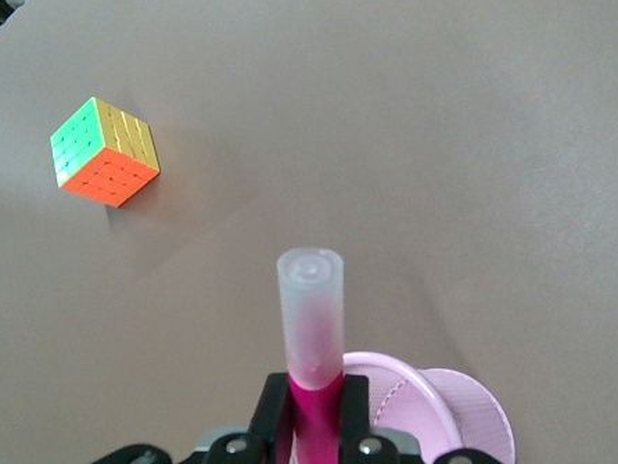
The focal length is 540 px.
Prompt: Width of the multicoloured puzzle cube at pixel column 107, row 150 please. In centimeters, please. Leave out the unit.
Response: 8.1

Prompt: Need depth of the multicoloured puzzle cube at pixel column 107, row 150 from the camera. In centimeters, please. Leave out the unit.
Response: 42.7

